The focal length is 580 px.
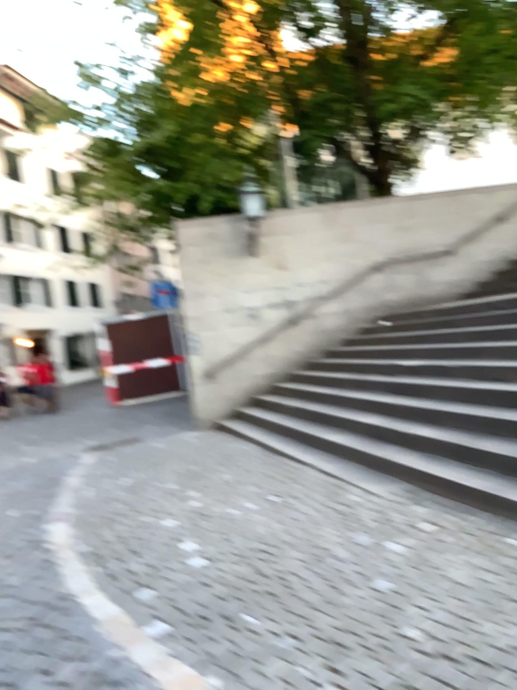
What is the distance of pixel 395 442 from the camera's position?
194 inches

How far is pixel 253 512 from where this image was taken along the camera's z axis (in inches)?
170

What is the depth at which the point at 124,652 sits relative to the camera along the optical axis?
2.77 meters

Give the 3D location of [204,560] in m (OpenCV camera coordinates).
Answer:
(-0.33, 1.41, 3.66)

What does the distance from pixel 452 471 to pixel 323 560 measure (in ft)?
4.44

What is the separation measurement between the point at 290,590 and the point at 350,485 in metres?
1.61

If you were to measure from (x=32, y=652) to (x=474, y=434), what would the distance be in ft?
11.2

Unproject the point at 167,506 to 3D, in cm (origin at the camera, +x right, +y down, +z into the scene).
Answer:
(-74, 139, 478)

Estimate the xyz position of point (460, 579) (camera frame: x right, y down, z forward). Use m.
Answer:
(1.01, 1.21, 2.89)

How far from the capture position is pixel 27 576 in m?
3.84

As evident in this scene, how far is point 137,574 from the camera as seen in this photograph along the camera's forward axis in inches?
144

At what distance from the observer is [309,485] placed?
468 centimetres

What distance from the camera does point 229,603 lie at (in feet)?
10.0

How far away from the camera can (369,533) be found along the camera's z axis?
3.65m

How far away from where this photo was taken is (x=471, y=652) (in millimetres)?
2256
